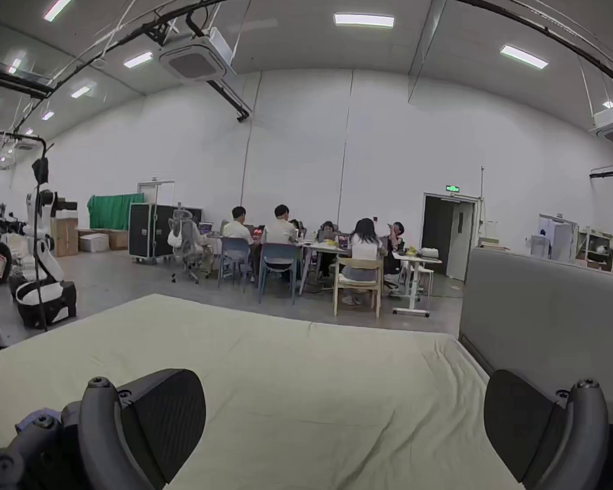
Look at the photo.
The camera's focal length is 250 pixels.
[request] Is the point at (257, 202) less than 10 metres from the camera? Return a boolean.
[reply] True
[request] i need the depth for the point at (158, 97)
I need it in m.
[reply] Approx. 6.89 metres
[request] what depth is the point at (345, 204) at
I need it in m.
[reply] Approx. 6.01 metres
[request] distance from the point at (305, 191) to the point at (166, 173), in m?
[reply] Approx. 4.51 metres
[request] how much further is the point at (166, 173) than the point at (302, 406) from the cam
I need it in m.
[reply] Approx. 6.28 metres
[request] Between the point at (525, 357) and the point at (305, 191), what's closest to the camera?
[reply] The point at (525, 357)
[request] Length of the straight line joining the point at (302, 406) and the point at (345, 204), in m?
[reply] Approx. 5.63 metres
